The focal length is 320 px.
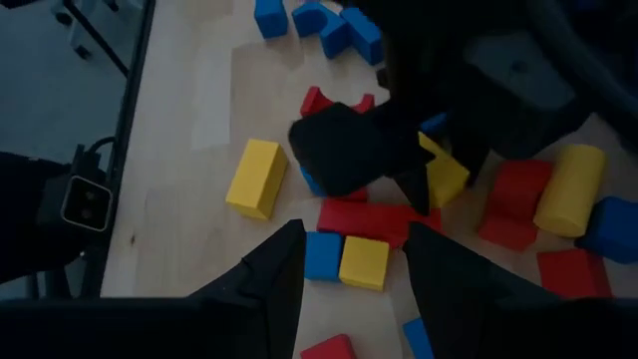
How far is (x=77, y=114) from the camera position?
4.722ft

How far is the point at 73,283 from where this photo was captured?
0.924ft

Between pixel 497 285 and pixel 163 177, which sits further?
pixel 163 177

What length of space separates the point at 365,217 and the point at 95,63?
1858 millimetres

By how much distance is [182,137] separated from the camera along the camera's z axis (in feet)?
1.11

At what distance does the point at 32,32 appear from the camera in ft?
5.90

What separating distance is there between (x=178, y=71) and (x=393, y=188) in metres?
0.29

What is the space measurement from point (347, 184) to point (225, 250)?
0.515 feet

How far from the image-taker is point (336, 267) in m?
0.22

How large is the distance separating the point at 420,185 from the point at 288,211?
11.6 centimetres

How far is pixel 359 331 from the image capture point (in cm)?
22.7

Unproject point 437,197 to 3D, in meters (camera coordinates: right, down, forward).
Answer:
(0.084, 0.013, 0.234)

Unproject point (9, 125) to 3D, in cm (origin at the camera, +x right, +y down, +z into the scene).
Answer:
(-145.3, -25.6, 148.7)

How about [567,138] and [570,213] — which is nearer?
[570,213]

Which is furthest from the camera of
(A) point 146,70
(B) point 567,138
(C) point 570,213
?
(A) point 146,70

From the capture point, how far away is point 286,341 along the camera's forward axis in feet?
0.26

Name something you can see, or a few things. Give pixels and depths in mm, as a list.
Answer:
- yellow block [363,262]: 218 mm
- blue block [322,253]: 226 mm

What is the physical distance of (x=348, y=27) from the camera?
32.8 cm
